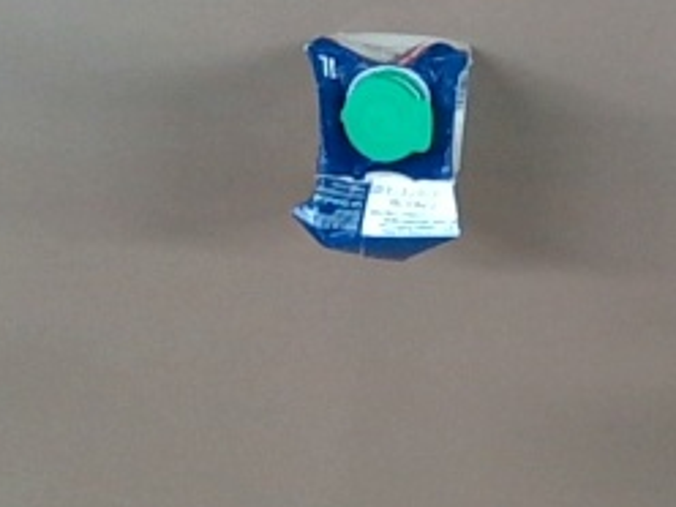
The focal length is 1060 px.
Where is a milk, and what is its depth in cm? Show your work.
Pixel: (380, 145)
Edges: (319, 141), (460, 150)
Size in the image = √((460 − 319)² + (150 − 141)²) = 141 px
Real size ≈ 5.2 cm
Distance = focal length × real size / size in the image = 1060 × 5.2 / 141 = 39.1 cm
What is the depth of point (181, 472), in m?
0.609
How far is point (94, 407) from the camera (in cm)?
60.5
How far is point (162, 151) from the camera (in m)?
0.583
